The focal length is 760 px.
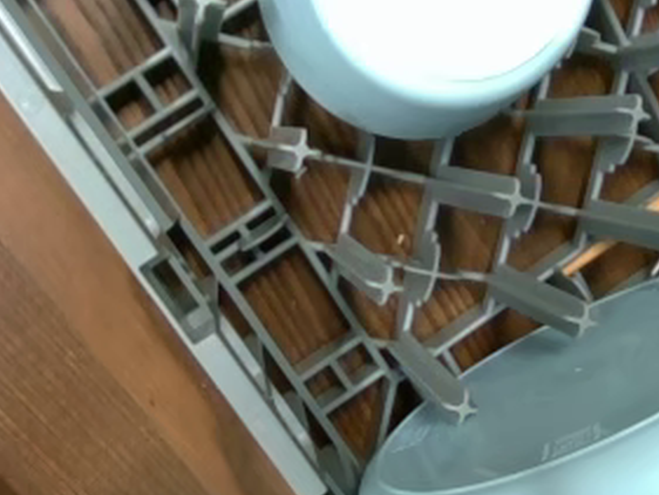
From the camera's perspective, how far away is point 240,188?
0.327 m

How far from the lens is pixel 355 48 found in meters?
0.236

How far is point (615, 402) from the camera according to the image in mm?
199

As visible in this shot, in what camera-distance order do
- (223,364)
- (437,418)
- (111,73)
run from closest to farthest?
(223,364) → (437,418) → (111,73)

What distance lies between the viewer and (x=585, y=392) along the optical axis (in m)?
0.218

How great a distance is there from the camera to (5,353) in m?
0.321

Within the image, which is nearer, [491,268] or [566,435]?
[566,435]

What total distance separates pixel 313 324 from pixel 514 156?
0.120 m

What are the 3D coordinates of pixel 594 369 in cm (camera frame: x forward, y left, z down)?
(23.2, -8.3, 3.8)

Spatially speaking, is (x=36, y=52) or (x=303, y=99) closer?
(x=36, y=52)

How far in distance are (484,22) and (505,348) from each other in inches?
5.75

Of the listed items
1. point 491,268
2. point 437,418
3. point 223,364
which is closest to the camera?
point 223,364

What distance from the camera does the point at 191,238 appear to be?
0.315m

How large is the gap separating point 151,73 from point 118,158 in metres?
0.058

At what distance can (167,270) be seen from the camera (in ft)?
0.816

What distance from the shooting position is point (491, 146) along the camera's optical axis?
0.344 metres

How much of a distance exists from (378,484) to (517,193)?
118 mm

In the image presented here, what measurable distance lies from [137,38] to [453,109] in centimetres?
13.9

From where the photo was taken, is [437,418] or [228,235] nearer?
[437,418]

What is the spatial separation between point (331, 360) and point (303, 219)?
63 mm

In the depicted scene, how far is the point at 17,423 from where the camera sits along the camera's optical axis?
0.327 m

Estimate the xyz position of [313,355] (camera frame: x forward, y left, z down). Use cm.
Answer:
(34.2, 0.7, 4.8)

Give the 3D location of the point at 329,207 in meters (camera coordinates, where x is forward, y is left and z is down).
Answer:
(0.333, -0.001, -0.017)
